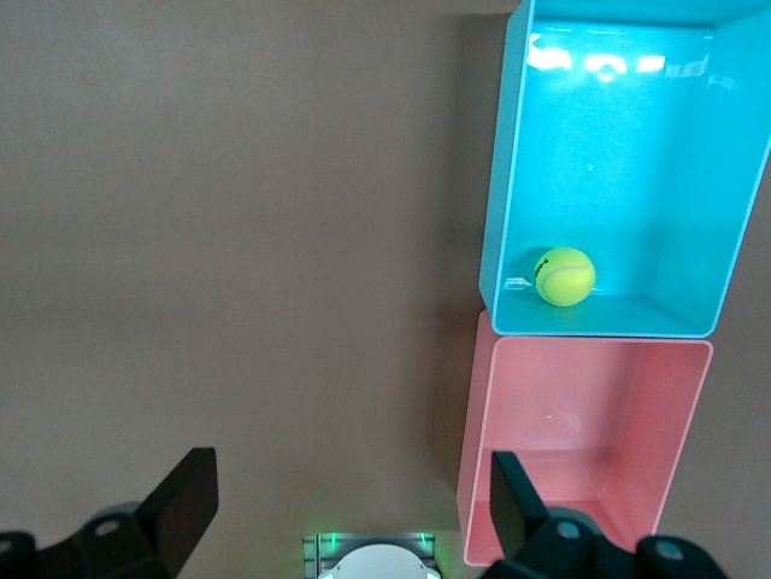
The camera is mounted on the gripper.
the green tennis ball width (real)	6 cm.
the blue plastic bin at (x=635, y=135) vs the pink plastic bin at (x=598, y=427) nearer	The blue plastic bin.
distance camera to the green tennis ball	51 cm.
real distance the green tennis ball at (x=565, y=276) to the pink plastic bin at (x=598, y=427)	27 cm.
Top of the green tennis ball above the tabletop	5 cm.
